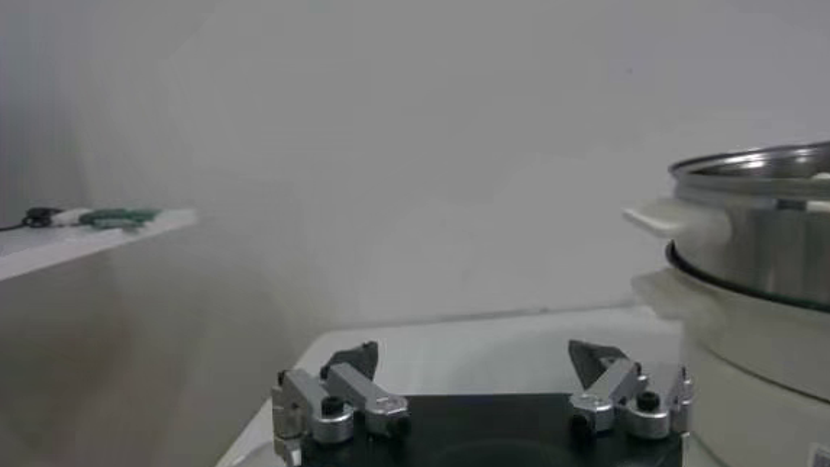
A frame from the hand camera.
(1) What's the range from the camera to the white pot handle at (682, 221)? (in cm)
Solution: 31.3 centimetres
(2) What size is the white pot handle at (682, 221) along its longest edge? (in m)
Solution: 0.078 metres
